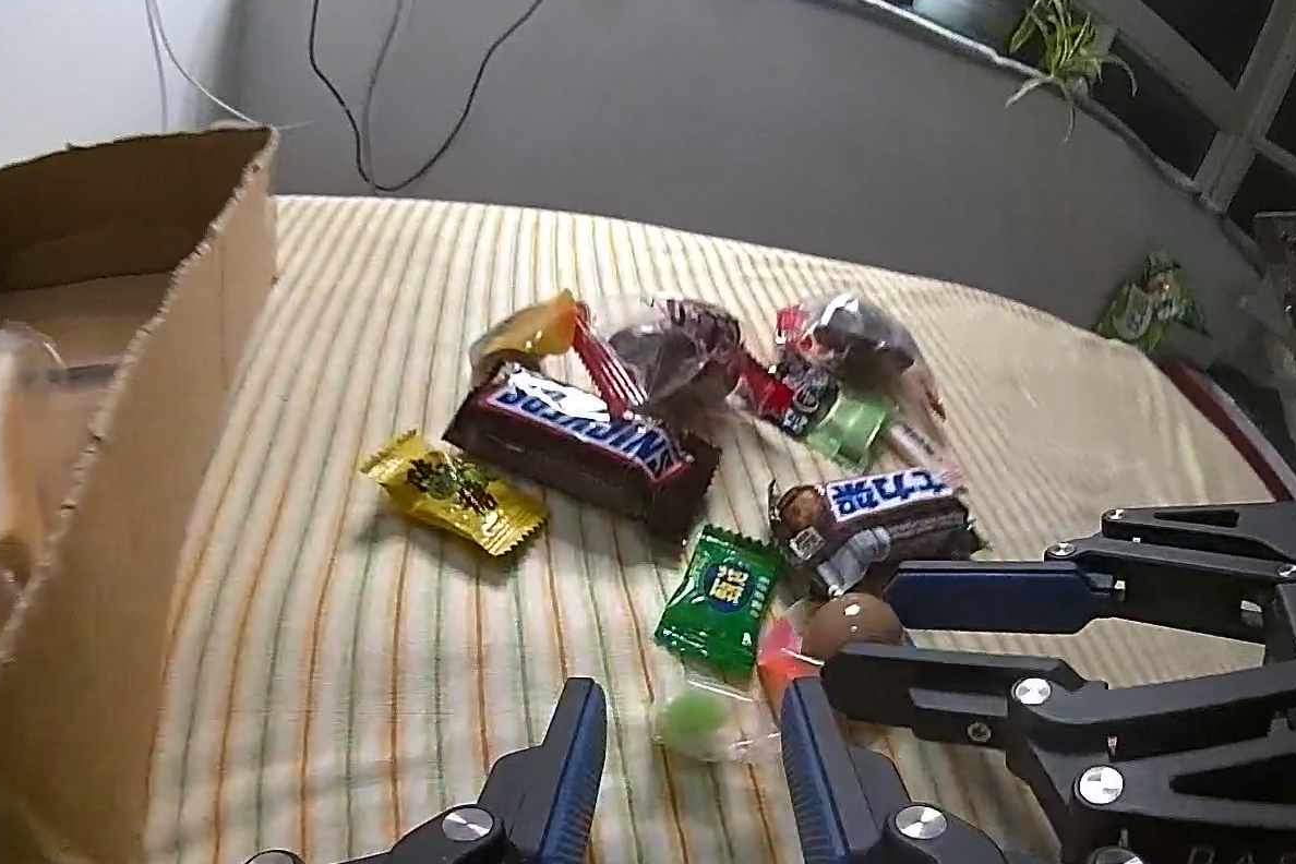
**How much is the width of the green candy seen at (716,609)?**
roughly 23 mm

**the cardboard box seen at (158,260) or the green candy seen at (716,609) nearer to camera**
It looks like the green candy is nearer.

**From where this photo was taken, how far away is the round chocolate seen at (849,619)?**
165 mm from the camera.

